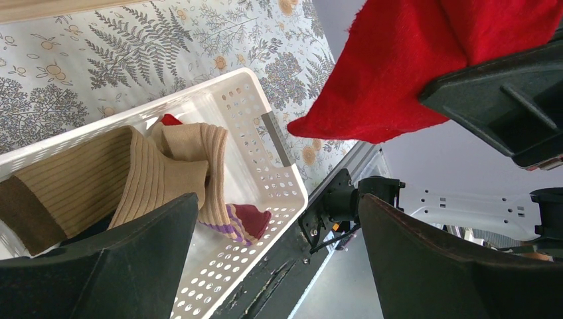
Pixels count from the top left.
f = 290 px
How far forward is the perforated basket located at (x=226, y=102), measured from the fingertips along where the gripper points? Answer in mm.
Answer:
About 243 mm, forward only.
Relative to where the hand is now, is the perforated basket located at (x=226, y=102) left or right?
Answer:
Left!
